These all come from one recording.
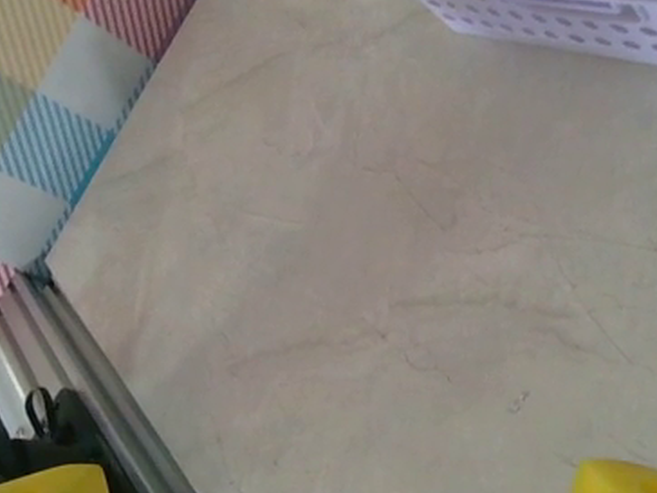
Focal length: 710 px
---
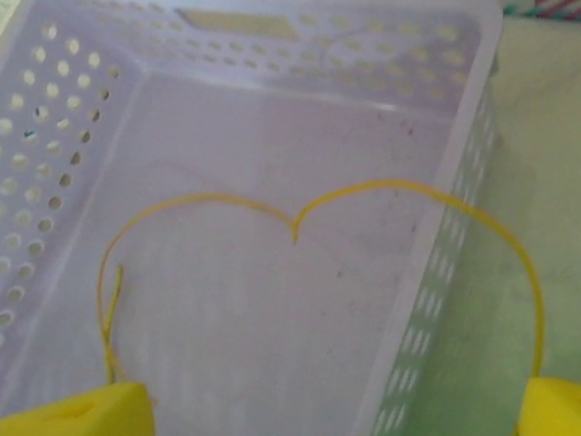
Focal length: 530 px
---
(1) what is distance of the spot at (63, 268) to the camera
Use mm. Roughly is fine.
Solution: 337
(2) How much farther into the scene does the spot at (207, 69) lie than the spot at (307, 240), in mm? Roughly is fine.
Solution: 42
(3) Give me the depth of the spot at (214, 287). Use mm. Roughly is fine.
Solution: 281
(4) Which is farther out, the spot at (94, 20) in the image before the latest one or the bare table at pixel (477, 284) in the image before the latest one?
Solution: spot at (94, 20) in the image before the latest one
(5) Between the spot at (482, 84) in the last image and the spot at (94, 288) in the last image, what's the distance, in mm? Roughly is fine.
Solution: 251
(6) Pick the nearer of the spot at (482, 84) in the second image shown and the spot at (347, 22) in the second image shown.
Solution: spot at (482, 84) in the second image shown
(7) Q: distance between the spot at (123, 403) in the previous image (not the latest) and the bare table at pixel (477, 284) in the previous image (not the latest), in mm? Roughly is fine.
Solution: 304
